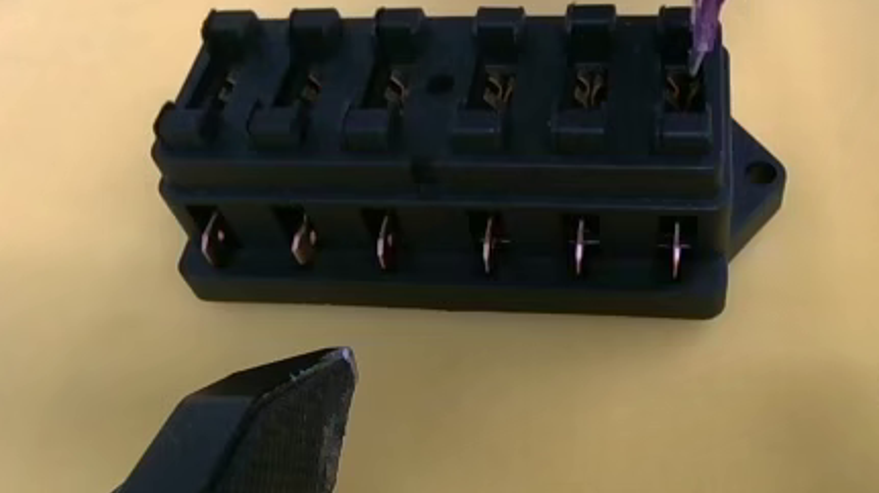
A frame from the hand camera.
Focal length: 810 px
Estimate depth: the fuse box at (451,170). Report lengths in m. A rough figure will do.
0.12 meters from the camera.
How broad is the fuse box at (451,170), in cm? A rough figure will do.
About 5 centimeters, judging by the image.
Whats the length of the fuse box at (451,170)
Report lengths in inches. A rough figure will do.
I'd say 4 inches.
